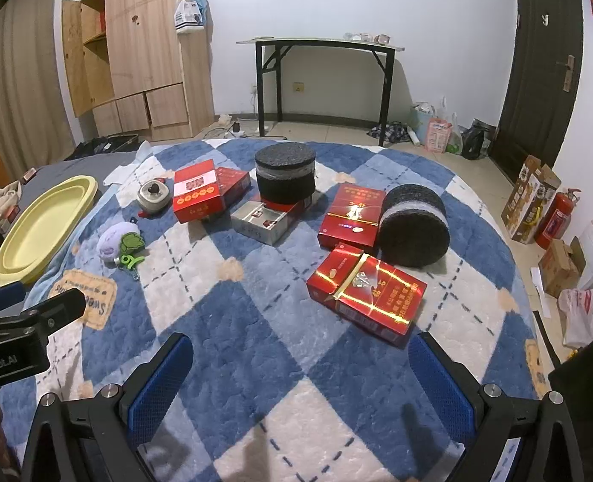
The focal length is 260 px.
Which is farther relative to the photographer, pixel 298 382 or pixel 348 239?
pixel 348 239

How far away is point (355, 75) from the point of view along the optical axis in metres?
1.83

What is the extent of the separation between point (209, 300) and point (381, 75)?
2203 mm

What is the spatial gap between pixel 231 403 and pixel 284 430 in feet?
0.16

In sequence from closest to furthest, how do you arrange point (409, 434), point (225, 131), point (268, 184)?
point (409, 434)
point (268, 184)
point (225, 131)

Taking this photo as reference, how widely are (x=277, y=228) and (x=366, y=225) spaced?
106 mm

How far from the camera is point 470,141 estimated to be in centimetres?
177.3

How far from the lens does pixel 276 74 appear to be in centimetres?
190.2

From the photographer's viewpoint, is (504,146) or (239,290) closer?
(239,290)

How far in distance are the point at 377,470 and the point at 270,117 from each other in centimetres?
239.6

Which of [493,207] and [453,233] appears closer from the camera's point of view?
[453,233]

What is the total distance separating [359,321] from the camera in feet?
0.75

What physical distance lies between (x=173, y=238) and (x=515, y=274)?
47.6 centimetres

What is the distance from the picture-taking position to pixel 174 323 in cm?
24.3

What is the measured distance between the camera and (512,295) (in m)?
0.25

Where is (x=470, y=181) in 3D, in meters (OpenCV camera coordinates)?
(1.223, -0.450, 1.563)

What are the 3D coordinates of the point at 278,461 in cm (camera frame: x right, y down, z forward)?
(-1.4, 16.3, 14.9)

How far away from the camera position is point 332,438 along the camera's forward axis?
16.2 cm

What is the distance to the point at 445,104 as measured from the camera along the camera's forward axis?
1786 mm

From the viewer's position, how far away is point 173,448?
15.0 centimetres

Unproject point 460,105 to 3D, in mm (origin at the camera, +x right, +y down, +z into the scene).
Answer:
(1377, -1192, 1752)

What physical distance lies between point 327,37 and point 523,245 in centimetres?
198.9

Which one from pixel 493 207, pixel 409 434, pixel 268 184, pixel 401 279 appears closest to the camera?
pixel 409 434
